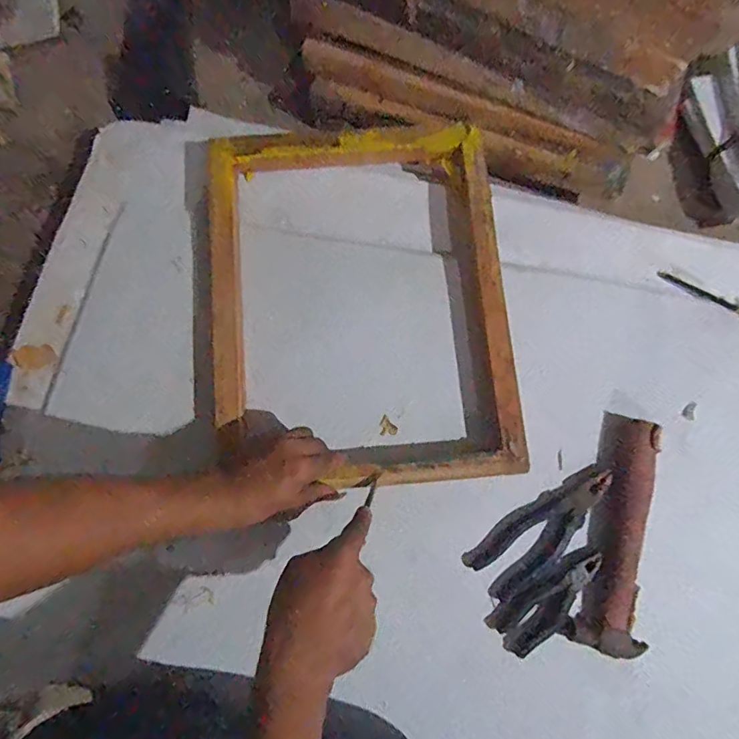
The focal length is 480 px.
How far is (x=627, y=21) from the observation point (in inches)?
20.23

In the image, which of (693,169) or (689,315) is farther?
(693,169)

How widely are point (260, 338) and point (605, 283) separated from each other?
45.7 cm

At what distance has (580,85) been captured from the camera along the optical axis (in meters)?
0.569

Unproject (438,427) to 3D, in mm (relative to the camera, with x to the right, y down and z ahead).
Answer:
(85, 72, 599)

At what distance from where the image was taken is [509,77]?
1.903 feet

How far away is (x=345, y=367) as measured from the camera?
624 millimetres

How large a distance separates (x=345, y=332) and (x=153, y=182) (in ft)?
1.037

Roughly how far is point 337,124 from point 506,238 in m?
0.264

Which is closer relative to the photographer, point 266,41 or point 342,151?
point 266,41

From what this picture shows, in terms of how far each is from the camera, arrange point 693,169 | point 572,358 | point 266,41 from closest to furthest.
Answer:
1. point 266,41
2. point 572,358
3. point 693,169

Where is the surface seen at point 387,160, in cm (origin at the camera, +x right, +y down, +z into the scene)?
(2.4, -28.1, 65.0)

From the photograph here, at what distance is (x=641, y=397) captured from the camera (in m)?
0.592

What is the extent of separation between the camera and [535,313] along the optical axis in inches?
24.95

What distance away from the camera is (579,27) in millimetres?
530

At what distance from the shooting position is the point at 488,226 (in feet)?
1.984

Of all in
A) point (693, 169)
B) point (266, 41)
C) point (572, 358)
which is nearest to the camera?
point (266, 41)

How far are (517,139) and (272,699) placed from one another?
66.8cm

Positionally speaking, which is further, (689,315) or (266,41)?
(689,315)

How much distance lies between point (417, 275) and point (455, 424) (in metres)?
0.200

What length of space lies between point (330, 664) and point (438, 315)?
0.409 metres

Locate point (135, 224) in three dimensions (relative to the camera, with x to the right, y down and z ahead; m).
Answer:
(-0.300, -0.187, 0.623)

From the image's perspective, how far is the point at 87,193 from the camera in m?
0.636
